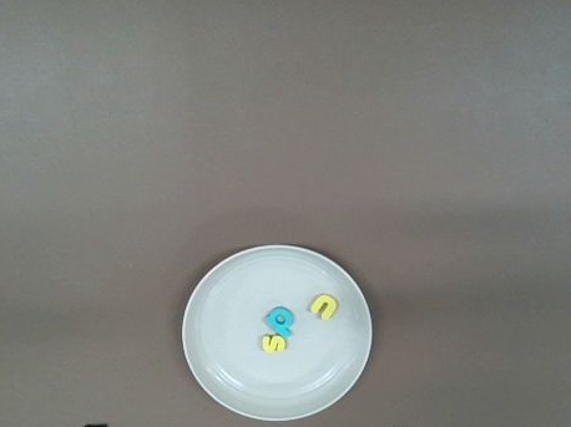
[request] Does the plate seen at 286,385 fit in 11in of space side to side? Reply YES or NO.
[reply] YES
[request] From this vantage point, how far off is the plate seen at 286,385 (inches)?
[reply] 21.4in
